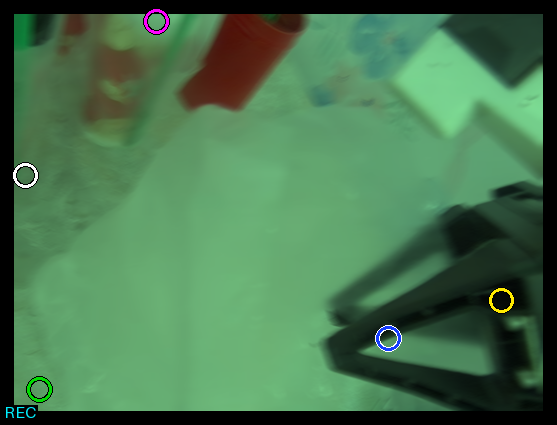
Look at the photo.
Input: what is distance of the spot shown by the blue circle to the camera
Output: ~155mm
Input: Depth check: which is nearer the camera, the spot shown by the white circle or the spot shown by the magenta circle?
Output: the spot shown by the magenta circle
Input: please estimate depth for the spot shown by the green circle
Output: ~237mm
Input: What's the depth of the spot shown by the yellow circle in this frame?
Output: ~134mm
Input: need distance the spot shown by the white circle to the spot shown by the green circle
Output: ~188mm
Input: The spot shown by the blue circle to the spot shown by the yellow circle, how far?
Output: ~41mm
